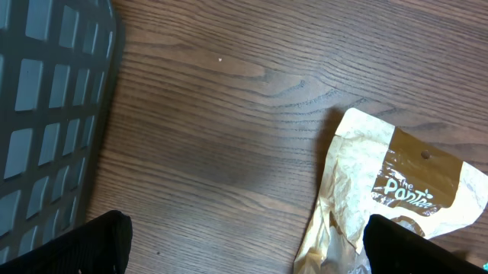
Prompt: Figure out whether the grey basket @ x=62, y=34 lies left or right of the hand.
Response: My answer: left.

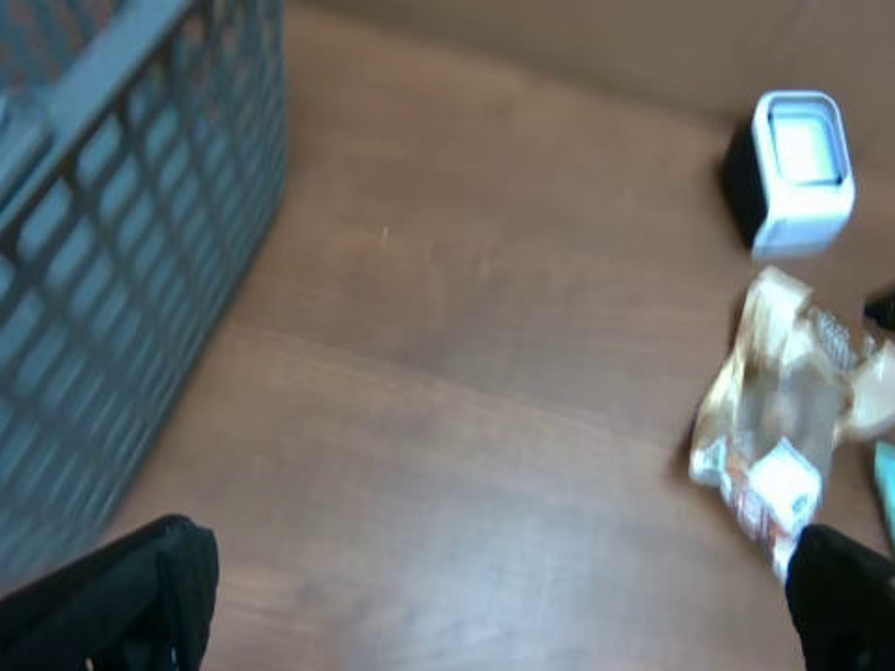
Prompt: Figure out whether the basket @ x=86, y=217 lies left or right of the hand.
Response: My answer: left.

